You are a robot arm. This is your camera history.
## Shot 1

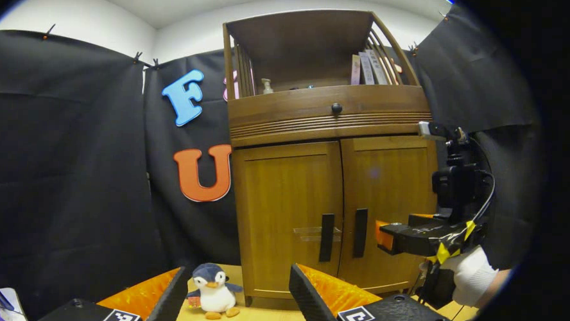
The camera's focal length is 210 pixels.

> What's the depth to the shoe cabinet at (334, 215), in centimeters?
about 46.3 cm
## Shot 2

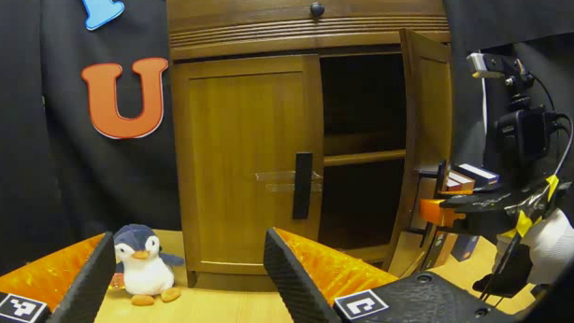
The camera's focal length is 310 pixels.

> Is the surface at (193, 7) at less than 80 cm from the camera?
yes
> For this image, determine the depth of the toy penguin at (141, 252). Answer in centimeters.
about 51.6 cm
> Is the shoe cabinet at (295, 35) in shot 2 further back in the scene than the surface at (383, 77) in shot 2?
no
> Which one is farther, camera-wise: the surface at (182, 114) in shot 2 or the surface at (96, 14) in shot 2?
the surface at (96, 14) in shot 2
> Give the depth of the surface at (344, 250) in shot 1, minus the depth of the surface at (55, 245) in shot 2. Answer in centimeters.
-30.7 cm
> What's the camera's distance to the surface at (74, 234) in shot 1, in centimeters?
about 41.0 cm
